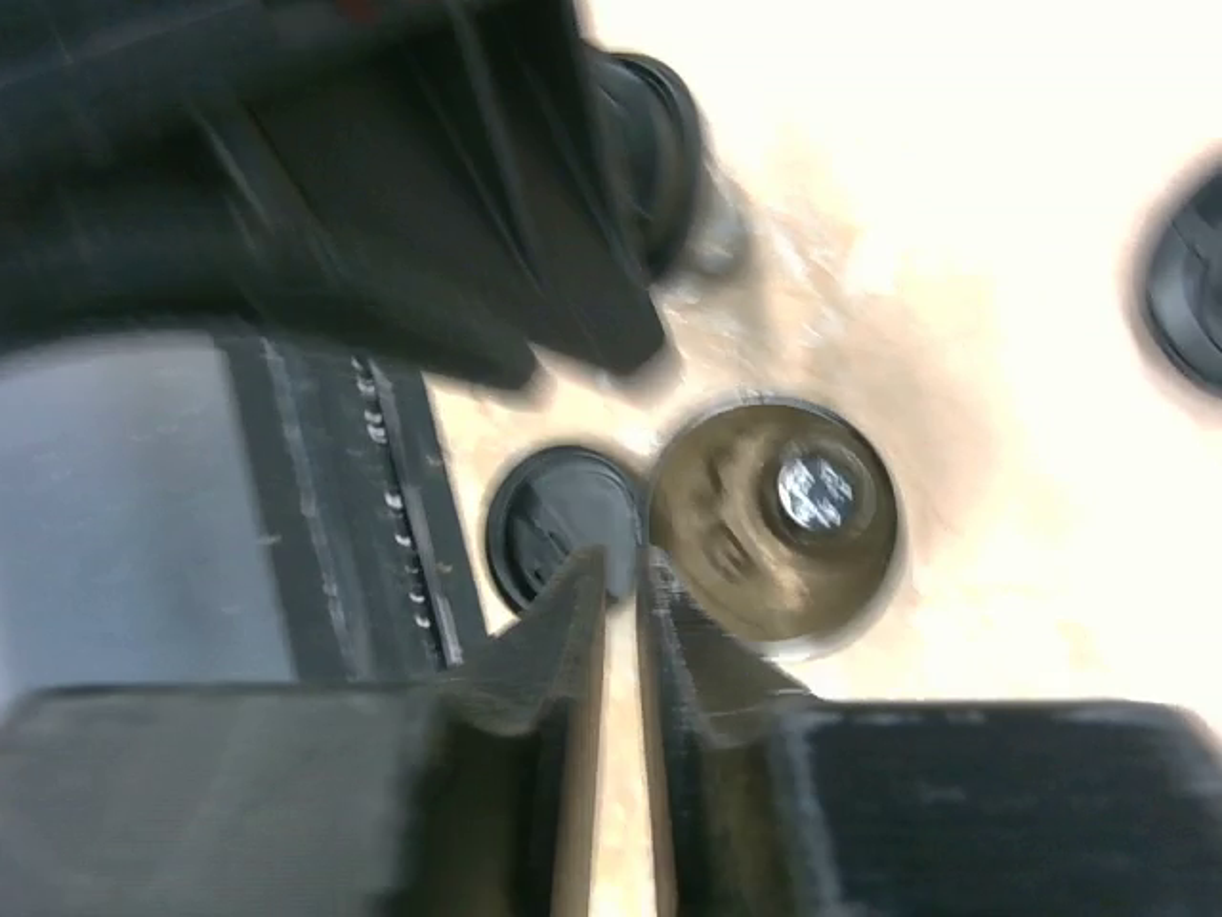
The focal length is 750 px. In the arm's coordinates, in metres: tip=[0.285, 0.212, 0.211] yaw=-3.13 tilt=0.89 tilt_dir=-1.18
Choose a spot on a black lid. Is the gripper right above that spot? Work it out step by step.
Black lid: at (569, 497)
Going straight down, the gripper lands at: (808, 485)
Offset right in the image ≈ -0.120 m
Offset up in the image ≈ -0.012 m
Image right, in the arm's axes = (cos(yaw), sin(yaw)) = (cos(-3.13), sin(-3.13)) = (-1.000, -0.012)
Image up, in the arm's axes = (-sin(yaw), cos(yaw)) = (0.012, -1.000)
Move = offset right · image right + offset up · image up = -0.120 · (-1.000, -0.012) + (-0.012) · (0.012, -1.000) = (0.120, 0.013) m
New position = tip + move = (0.285, 0.212) + (0.120, 0.013) = (0.405, 0.225) m
Length of the move = √(0.120² + 0.013²) = 0.121 m
Lined up (within 0.02 m)? 0.121 ≥ 0.02, so no
